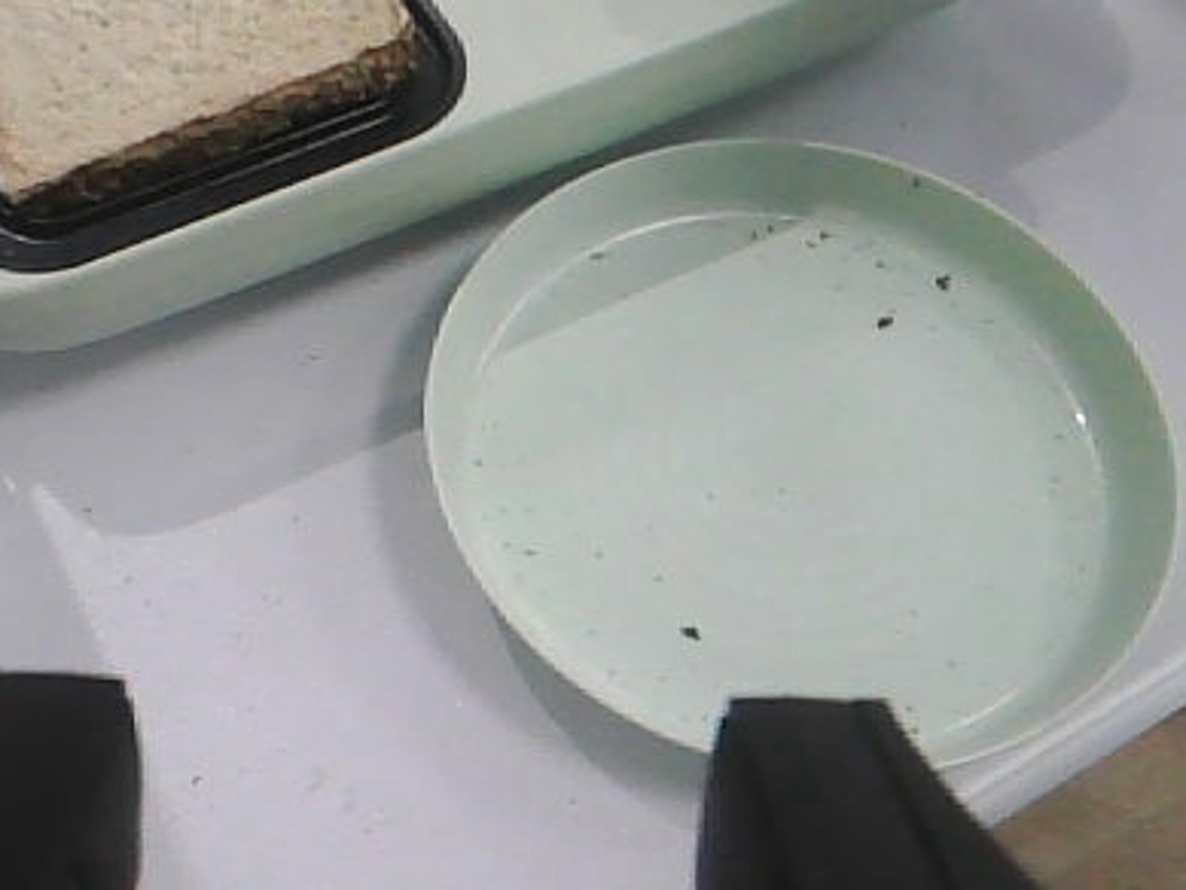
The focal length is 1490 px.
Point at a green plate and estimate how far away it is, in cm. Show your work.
Position in the image: (788, 428)
Opposite edges: (428, 426), (1171, 472)
Size in the image = √((1171 - 428)² + (472 - 426)²) = 744 px
True size ≈ 18.4 cm
Depth = focal length × true size / size in the image = 1490 × 18.4 / 744 = 36.8 cm
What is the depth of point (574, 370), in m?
0.402
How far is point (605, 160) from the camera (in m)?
0.438
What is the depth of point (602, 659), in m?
0.358
